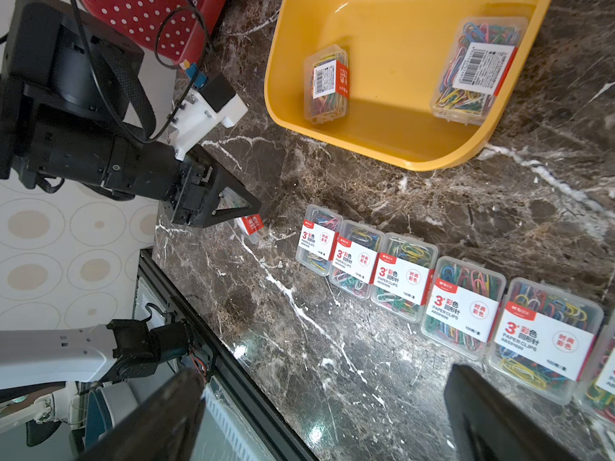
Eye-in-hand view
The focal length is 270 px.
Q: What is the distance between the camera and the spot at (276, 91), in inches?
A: Maybe 12.2 in.
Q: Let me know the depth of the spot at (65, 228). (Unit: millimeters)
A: The camera is 629 mm from the spot at (65, 228).
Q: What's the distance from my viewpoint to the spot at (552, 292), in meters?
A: The camera is 0.177 m from the spot at (552, 292).
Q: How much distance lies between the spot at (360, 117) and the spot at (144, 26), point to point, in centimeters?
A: Approximately 40.0 cm.
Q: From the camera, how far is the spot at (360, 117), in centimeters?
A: Looks like 29.5 cm.
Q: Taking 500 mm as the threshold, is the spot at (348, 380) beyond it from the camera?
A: nope
